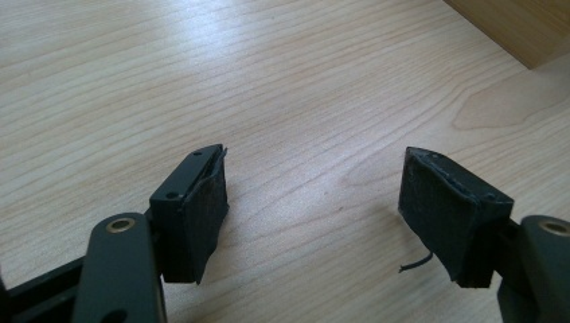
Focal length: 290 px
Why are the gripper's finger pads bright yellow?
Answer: They aren't yellow; they're black.
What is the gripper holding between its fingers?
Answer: Nothing, it's empty.
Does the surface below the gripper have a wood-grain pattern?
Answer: Yes
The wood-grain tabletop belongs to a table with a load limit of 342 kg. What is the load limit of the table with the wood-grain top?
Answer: The table's load limit is 342 kg.
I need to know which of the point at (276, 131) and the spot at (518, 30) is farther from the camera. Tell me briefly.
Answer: The spot at (518, 30).
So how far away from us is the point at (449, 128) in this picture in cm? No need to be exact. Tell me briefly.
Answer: It's about 13 cm away.
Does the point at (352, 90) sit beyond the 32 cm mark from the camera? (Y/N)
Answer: N.
